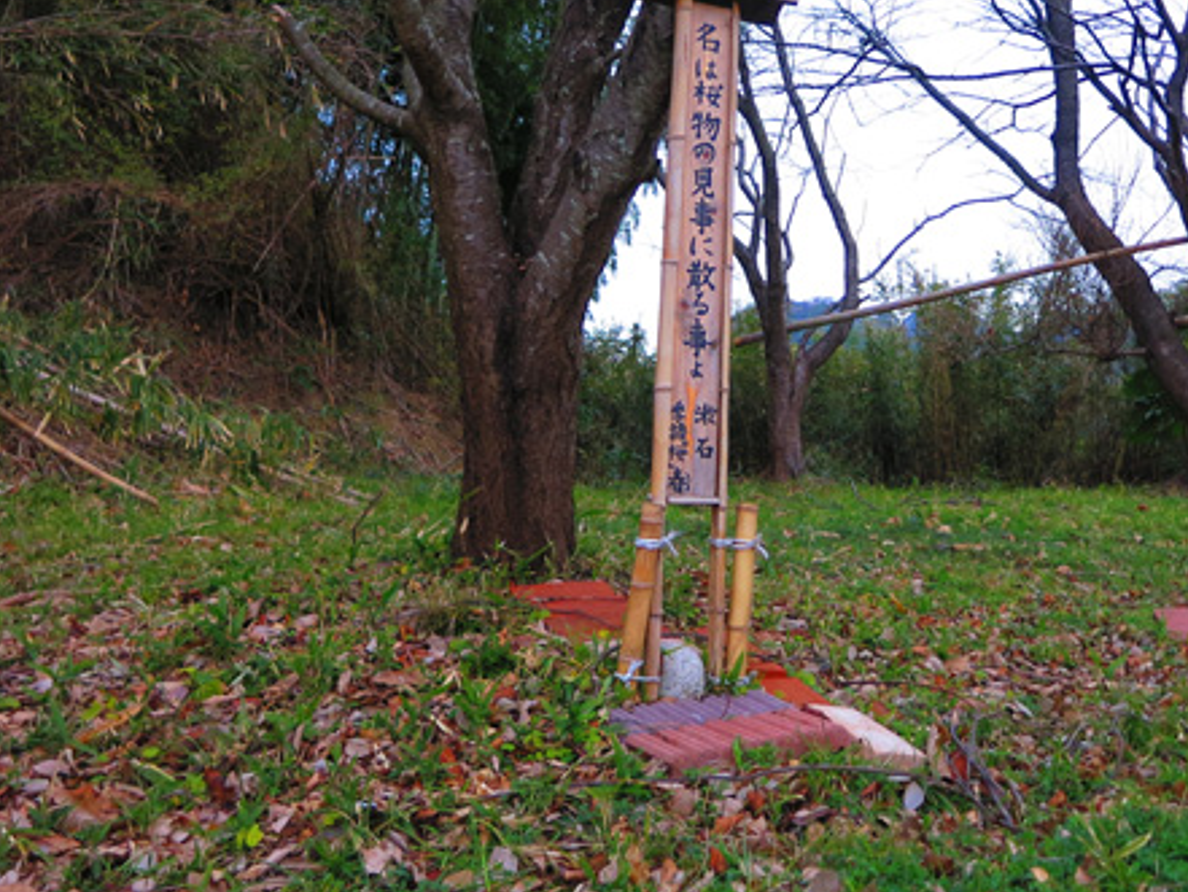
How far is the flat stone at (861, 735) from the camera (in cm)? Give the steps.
Edges: (814, 704), (916, 767)
Real size: about 28.9 cm
Apparent size = sqrt((916 - 814)^2 + (767 - 704)^2) = 120 px
Focal length: about 1210 px
Depth = focal length * real size / apparent size = 1210 * 28.9 / 120 = 291.4 cm
